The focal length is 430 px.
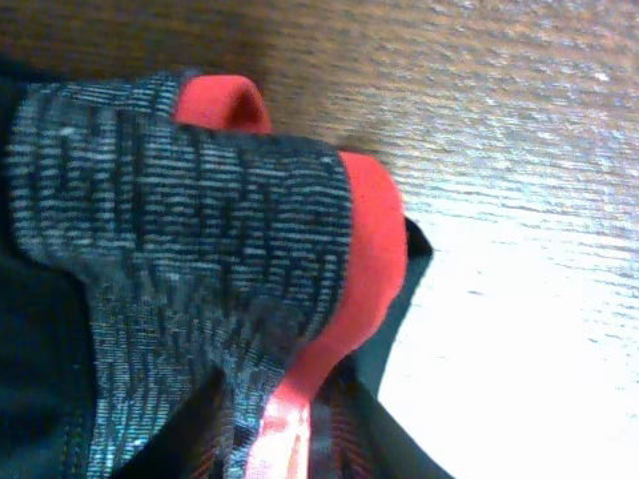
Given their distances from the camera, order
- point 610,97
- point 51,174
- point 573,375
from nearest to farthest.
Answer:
point 51,174 → point 610,97 → point 573,375

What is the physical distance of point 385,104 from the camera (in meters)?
0.091

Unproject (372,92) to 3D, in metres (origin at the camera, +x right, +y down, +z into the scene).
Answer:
(0.011, -0.030, 0.090)

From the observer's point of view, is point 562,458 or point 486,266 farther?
point 562,458

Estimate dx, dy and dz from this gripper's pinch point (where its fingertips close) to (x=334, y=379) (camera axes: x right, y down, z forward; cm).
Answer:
(1.2, -0.5, -0.4)

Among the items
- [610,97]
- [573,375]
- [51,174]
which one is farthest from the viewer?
[573,375]

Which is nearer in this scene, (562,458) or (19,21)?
(19,21)

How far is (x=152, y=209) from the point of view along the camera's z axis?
0.072 metres

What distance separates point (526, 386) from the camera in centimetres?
12.0

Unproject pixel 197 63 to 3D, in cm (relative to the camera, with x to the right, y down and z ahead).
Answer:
(-2.5, -3.6, 8.6)

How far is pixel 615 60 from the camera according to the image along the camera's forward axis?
0.090 meters

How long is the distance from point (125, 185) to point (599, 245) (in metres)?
0.104

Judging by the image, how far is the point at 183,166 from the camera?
7.1 centimetres

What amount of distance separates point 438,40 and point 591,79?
3.2 centimetres

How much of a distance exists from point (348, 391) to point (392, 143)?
0.052m

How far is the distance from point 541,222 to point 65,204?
0.099m

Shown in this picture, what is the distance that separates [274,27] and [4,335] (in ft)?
0.304

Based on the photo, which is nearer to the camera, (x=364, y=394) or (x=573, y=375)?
(x=364, y=394)

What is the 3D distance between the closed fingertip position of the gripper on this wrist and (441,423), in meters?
0.055

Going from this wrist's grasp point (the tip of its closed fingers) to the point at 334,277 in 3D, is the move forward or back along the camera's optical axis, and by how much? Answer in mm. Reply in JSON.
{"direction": "back", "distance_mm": 17}

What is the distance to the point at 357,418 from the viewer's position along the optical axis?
0.236 ft

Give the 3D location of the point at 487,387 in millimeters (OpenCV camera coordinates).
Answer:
(45, 40, 120)

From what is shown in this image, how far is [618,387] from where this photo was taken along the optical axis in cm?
12.1

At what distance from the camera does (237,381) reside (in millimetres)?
90

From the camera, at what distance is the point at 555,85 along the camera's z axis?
3.59 inches

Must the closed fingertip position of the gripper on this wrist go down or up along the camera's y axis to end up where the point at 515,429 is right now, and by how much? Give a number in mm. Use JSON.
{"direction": "down", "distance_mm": 19}
